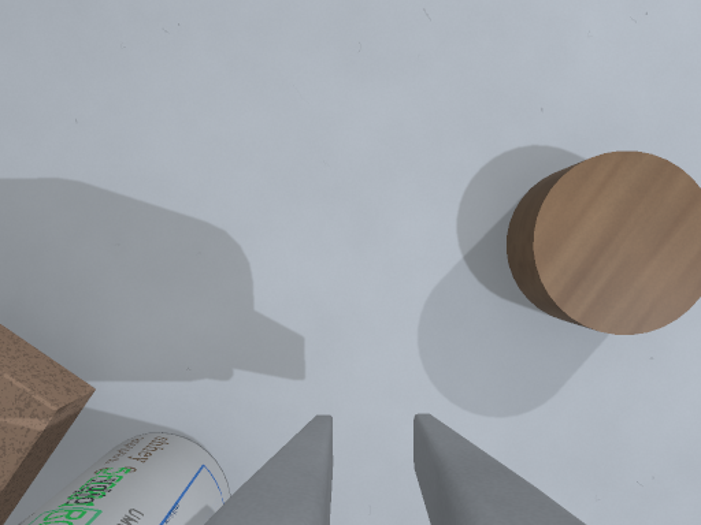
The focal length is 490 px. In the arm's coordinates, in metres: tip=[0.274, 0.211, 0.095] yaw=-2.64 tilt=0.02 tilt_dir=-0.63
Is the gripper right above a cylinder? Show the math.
Cylinder: at (609, 244)
Spot straight below the gripper: (367, 388)
Gap right in the image ~ 0.077 m
Gap up in the image ~ 0.053 m
Image right, in the arm's axes = (cos(yaw), sin(yaw)) = (cos(-2.64), sin(-2.64)) = (-0.877, -0.481)
Image up, in the arm's axes = (-sin(yaw), cos(yaw)) = (0.481, -0.877)
Move = gap right * image right + gap up * image up = 0.077 * (-0.877, -0.481) + 0.053 * (0.481, -0.877) = (-0.042, -0.084) m
Goal = tip + move = (0.274, 0.211) + (-0.042, -0.084) = (0.232, 0.127) m
Length of the move = sqrt((-0.042)**2 + (-0.084)**2) = 0.094 m
Lined up (within 0.02 m)? 0.094 >= 0.02, so no
